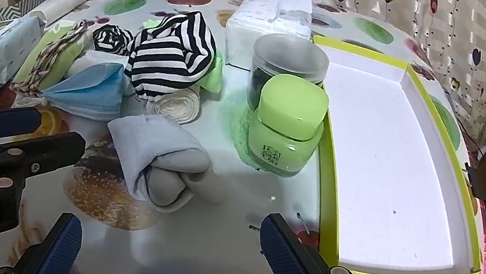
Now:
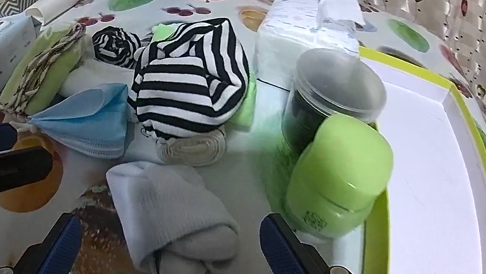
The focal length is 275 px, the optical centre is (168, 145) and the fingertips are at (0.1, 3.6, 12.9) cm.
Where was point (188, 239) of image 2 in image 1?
[169, 156]
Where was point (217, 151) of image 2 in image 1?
[193, 110]
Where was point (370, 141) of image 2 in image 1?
[310, 89]
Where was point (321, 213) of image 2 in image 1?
[275, 146]
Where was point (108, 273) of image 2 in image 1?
[107, 204]
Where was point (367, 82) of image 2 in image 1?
[313, 54]
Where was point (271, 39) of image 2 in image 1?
[237, 30]
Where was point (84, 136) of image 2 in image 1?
[89, 103]
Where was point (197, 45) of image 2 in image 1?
[177, 30]
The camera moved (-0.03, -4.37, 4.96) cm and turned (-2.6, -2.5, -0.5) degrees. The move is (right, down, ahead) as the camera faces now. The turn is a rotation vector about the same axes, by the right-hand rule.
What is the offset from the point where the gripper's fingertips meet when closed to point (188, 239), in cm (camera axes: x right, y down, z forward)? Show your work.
Same point in image 1: (169, 156)
Lens distortion: small
With the camera's turn undone = (169, 156) rotated by (2.6, 2.5, 0.5) degrees = (181, 144)
Shift in y = 144 - 239 = -95 px
Pixels from centre = 144 - 145 = -1 px
Depth = (focal length * move down - pixels from centre * move ahead) / shift = (275 * (-4.37) - (-1) * 4.96) / (-95) = (-1201.75 - (-4.96)) / (-95) = -1196.79 / (-95) = 12.6 cm
Right of the camera: about 0.9 cm
Down from the camera: about 4.5 cm
From the fingertips = (right, down, depth) - fingertips = (0.9, 4.5, 12.6) - (0.1, 3.6, 12.9) = (0.8, 0.9, -0.3) cm
Between the fingers? yes
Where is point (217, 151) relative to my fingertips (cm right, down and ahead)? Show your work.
Same point in image 1: (193, 110)
Lens distortion: small
With the camera's turn undone = (193, 110) rotated by (2.6, 2.5, 0.5) degrees = (206, 97)
Shift in y = 97 - 151 = -54 px
Pixels from centre = 97 - 145 = -48 px
Depth = (focal length * move down - pixels from centre * move ahead) / shift = (275 * (-4.37) - (-48) * 4.96) / (-54) = (-1201.75 - (-238.08)) / (-54) = -963.67 / (-54) = 17.8 cm
Right of the camera = (x - centre x) * depth / focal length = (217 - 168) * 17.8 / 275 = 3.2 cm
Down from the camera = (y - centre y) * depth / focal length = (151 - 145) * 17.8 / 275 = 0.4 cm
From the fingertips = (right, down, depth) - fingertips = (3.2, 0.4, 17.8) - (0.1, 3.6, 12.9) = (3.1, -3.2, 4.9) cm
Between the fingers? no
